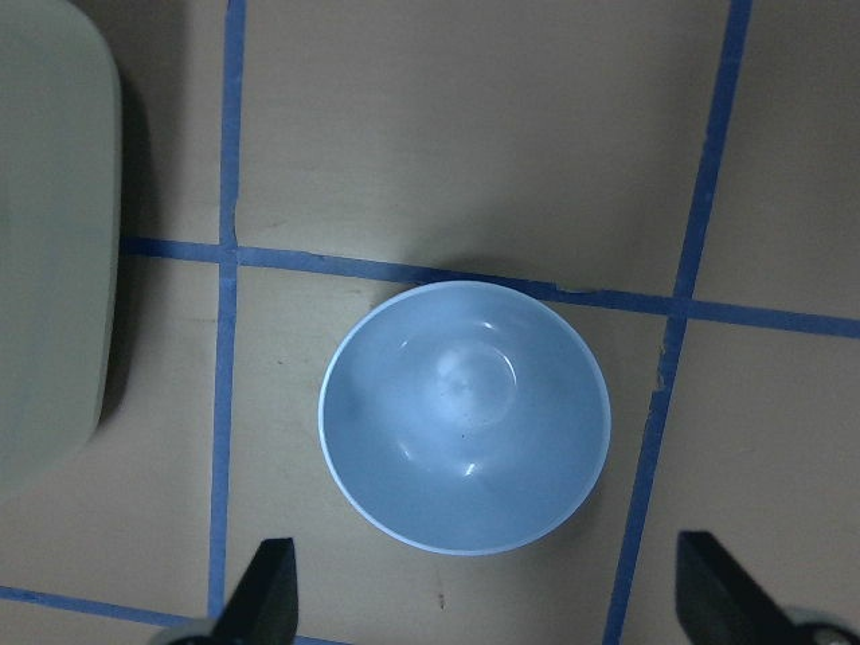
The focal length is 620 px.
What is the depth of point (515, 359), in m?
0.325
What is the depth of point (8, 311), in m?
0.273
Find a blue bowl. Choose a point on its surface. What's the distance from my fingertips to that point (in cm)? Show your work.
Where the fingertips would meet: at (481, 548), depth ≈ 16.0 cm
Blue bowl: at (464, 399), depth ≈ 33.8 cm
Forward = object depth − fingertip depth = 33.8 − 16.0 = 17.8 cm
Right of the fingertips ≈ 0.4 cm
Down from the fingertips ≈ -1.7 cm
Distance = √(forward² + right² + down²) = √(17.8² + 0.4² + (-1.7)²) = 17.9 cm
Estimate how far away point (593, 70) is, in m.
0.302
